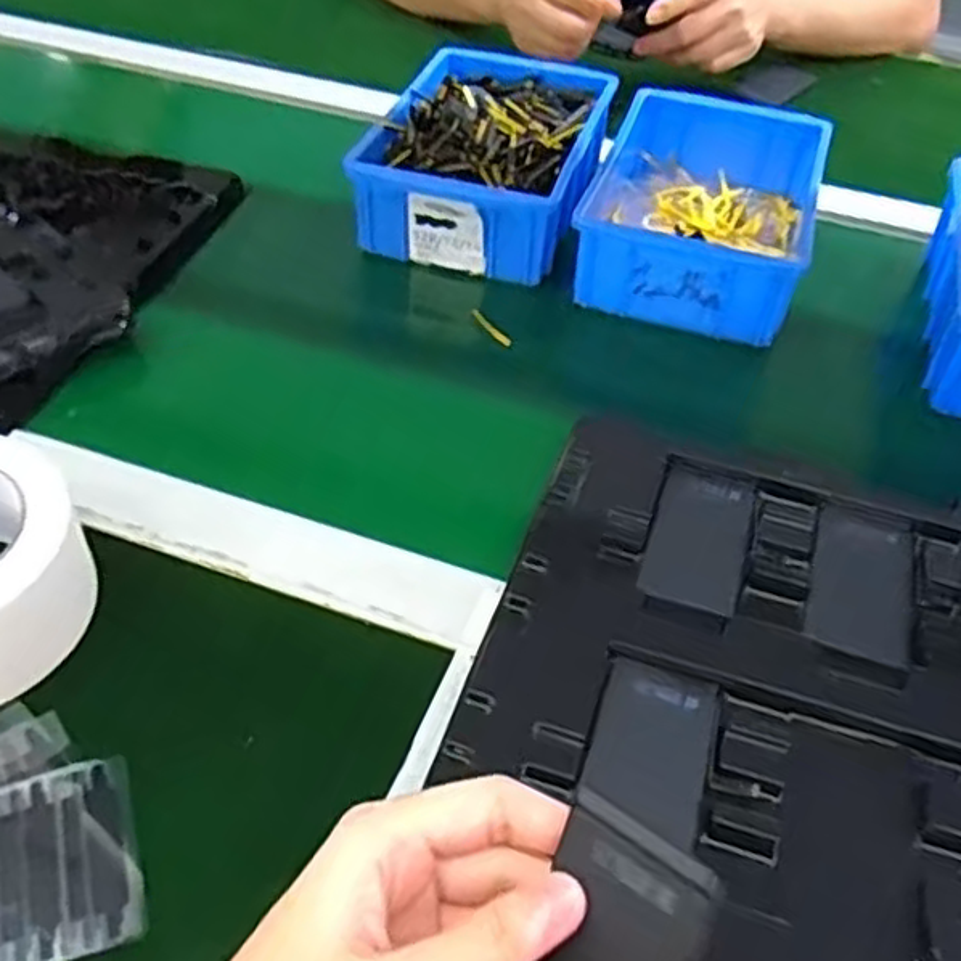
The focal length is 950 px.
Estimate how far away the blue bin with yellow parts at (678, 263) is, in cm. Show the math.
Endpoints: (578, 203), (813, 248)
Physical size ≈ 15.7 cm
Size in pixels = sqrt((813 - 578)^2 + (248 - 203)^2) = 239 px
Distance from the camera = focal length * physical size / size in pixels = 950 * 15.7 / 239 = 62.4 cm
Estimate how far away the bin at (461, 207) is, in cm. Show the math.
Endpoints: (359, 140), (588, 185)
Physical size ≈ 16.2 cm
Size in pixels = sqrt((588 - 359)^2 + (185 - 140)^2) = 233 px
Distance from the camera = focal length * physical size / size in pixels = 950 * 16.2 / 233 = 66.1 cm
